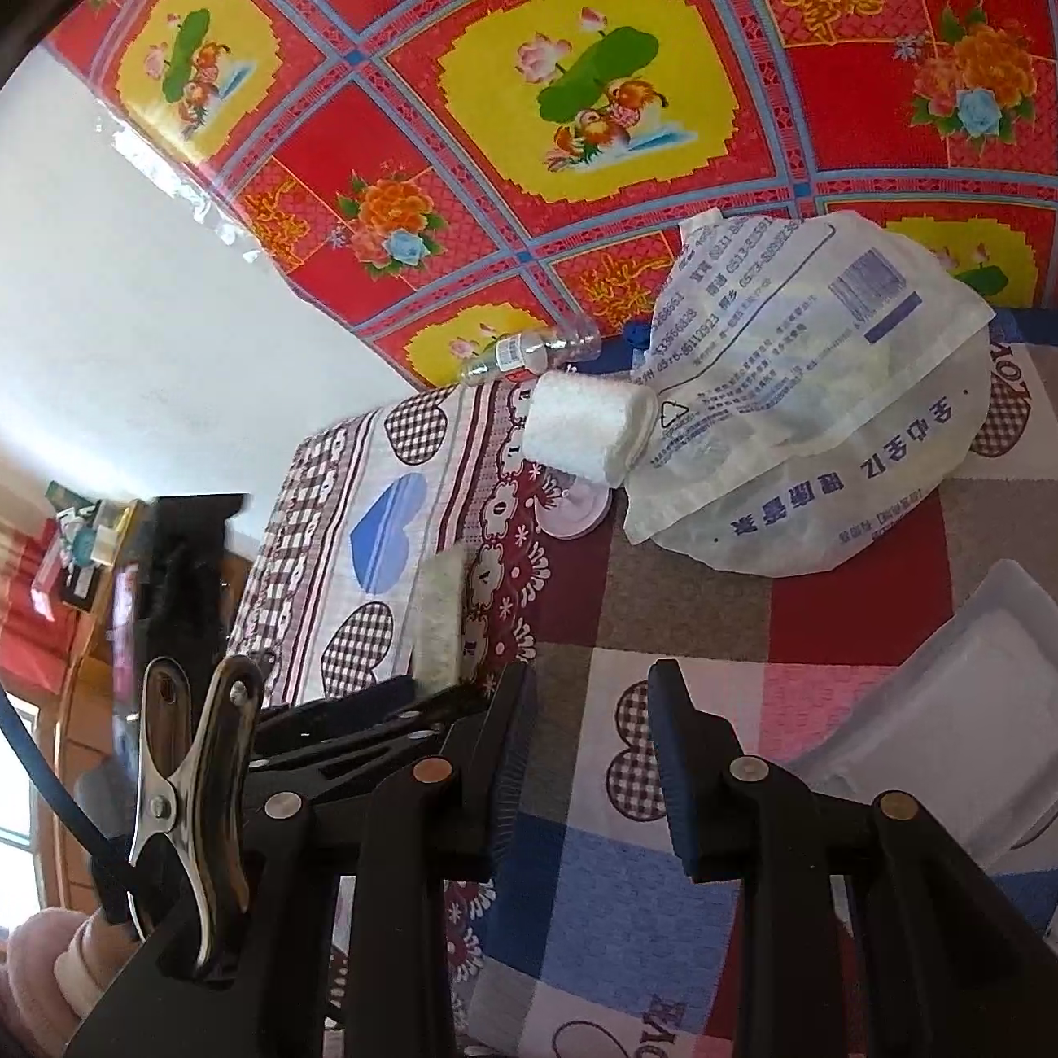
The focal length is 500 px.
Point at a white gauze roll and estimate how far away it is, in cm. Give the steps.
Location: (591, 436)
Endpoints: (570, 473), (604, 377)
Span in pixels = sqrt((604 - 570)**2 + (473 - 377)**2) = 102 px
Real span ~ 4.9 cm
Depth = focal length * real span / span in pixels = 500 * 4.9 / 102 = 24.0 cm
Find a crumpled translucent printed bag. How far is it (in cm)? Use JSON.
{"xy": [806, 424], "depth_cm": 19.1}
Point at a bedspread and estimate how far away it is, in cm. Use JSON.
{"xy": [676, 619], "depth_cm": 20.4}
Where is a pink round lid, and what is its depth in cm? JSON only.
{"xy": [574, 509], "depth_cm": 24.8}
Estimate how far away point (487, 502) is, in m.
0.28
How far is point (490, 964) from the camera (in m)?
0.17
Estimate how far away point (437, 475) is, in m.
0.31
